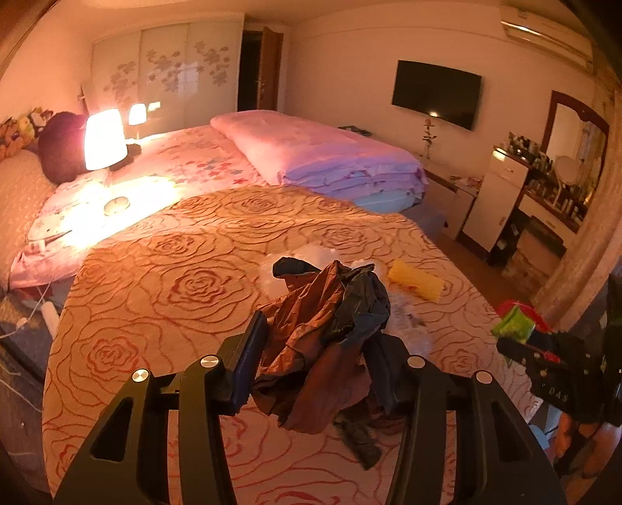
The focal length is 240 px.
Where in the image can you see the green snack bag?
(513, 324)

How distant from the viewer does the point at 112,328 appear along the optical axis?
0.616 ft

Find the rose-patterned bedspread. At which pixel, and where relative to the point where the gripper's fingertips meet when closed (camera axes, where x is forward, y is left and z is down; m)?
(163, 272), offset (0.136, 0.188, -0.017)

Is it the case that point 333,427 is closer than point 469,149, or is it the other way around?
point 333,427

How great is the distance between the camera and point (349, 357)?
0.086 m

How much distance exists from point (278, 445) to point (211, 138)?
5.778 ft

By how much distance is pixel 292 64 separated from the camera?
3.115 m

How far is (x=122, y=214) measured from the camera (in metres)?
0.618

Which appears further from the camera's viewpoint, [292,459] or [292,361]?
[292,459]

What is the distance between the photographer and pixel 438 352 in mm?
229

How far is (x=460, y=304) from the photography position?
0.291 m

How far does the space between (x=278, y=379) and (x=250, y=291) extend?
19.2cm

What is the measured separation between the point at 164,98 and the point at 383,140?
2.997 metres

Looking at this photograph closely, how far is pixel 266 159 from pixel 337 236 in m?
0.609

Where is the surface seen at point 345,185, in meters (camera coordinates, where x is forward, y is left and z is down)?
(0.875, -0.132, -0.277)

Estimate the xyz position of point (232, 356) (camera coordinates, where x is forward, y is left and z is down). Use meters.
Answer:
(0.077, 0.028, 0.034)

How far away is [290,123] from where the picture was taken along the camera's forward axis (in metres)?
1.370

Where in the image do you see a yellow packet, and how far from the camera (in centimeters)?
[415,279], 29.3 centimeters

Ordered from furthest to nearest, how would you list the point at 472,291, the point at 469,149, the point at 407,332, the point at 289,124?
the point at 469,149, the point at 289,124, the point at 472,291, the point at 407,332

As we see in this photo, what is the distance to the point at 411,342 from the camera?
0.197 m
